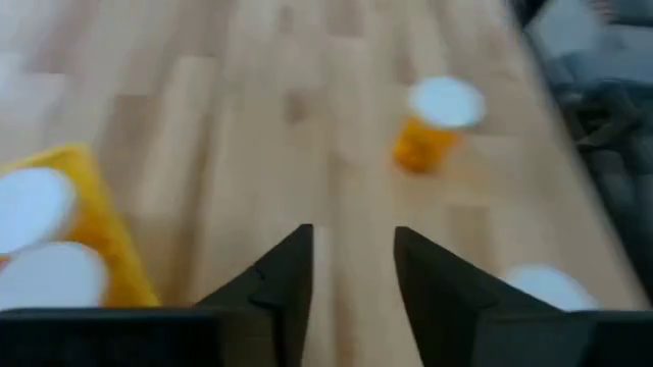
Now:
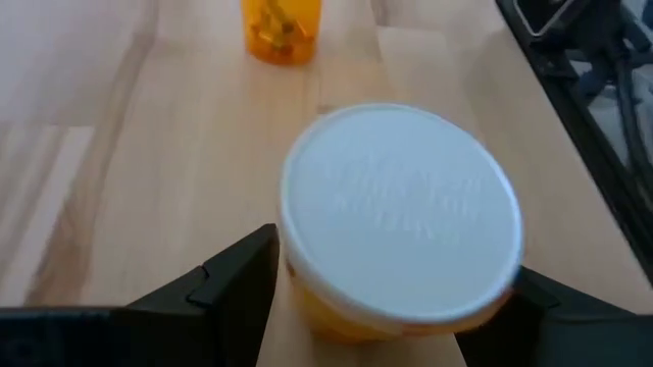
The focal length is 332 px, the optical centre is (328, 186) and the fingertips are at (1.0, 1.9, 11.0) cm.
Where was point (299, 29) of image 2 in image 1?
[435, 153]
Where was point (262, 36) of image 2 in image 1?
[414, 157]
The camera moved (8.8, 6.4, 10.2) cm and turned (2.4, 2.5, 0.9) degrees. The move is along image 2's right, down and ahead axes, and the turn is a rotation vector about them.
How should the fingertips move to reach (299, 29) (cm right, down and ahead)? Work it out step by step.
In image 1: (435, 153)
Lens distortion: small
With the camera's turn undone = (435, 153) rotated by (-2.4, -2.5, -0.9) degrees = (418, 166)
Disparity in y = 166 - 29 = 137 px
Pixels from centre = 166 - 186 = -20 px
Depth = (focal length * move down - pixels from centre * move ahead) / disparity = (332 * 6.4 - (-20) * 10.2) / 137 = (2124.8 - (-204)) / 137 = 2328.8 / 137 = 17.0 cm
Right of the camera = (x - centre x) * depth / focal length = (299 - 328) * 17.0 / 332 = -1.5 cm
Down from the camera = (y - centre y) * depth / focal length = (29 - 186) * 17.0 / 332 = -8.0 cm
Offset = (right, down, depth) - fingertips = (-1.5, -8.0, 17.0) - (1.0, 1.9, 11.0) = (-2.5, -9.9, 6.0) cm
Is that point where the fingertips would close? no
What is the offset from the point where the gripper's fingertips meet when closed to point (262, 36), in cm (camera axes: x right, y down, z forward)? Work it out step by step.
In image 1: (414, 157)
Lens distortion: small
With the camera's turn undone = (414, 157) rotated by (-2.4, -2.5, -0.9) degrees = (398, 170)
Disparity in x = 398 - 262 = 136 px
Pixels from centre = 398 - 328 = 70 px
Depth = (focal length * move right - pixels from centre * move ahead) / disparity = (332 * 8.8 - 70 * 10.2) / 136 = (2921.6 - 714) / 136 = 2207.6 / 136 = 16.2 cm
Right of the camera = (x - centre x) * depth / focal length = (262 - 328) * 16.2 / 332 = -3.2 cm
Down from the camera = (y - centre y) * depth / focal length = (36 - 186) * 16.2 / 332 = -7.3 cm
Offset = (right, down, depth) - fingertips = (-3.2, -7.3, 16.2) - (1.0, 1.9, 11.0) = (-4.2, -9.2, 5.2) cm
Is that point where the fingertips would close? no
